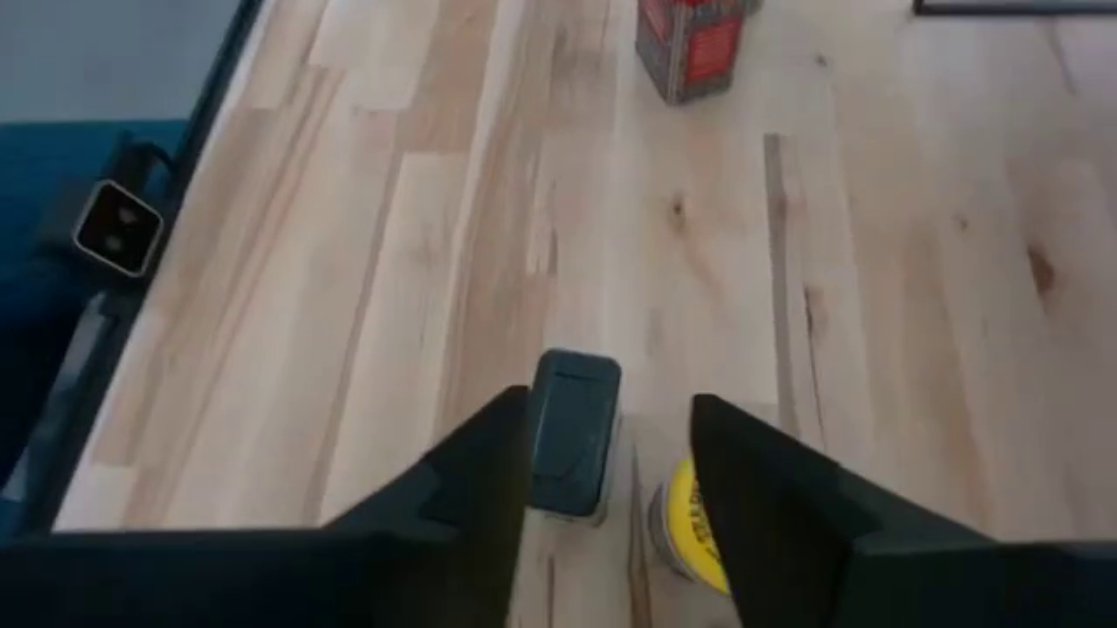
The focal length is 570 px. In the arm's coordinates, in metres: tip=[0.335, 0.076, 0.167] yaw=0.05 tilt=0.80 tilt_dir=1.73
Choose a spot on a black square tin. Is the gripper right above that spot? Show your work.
Black square tin: pixel (573, 433)
Spot straight below the gripper: (626, 511)
Error right in the image ≈ -0.017 m
Error up in the image ≈ 0.019 m
Image right, in the arm's axes = (cos(yaw), sin(yaw)) = (cos(0.05), sin(0.05)) = (0.999, 0.050)
Image up, in the arm's axes = (-sin(yaw), cos(yaw)) = (-0.050, 0.999)
Move = error right × image right + error up × image up = -0.017 × (0.999, 0.050) + 0.019 × (-0.050, 0.999) = (-0.018, 0.018) m
New position = tip + move = (0.335, 0.076) + (-0.018, 0.018) = (0.317, 0.094) m
Length of the move = √((-0.018)² + 0.018²) = 0.025 m
Lined up (within 0.02 m)? 0.025 ≥ 0.02, so no
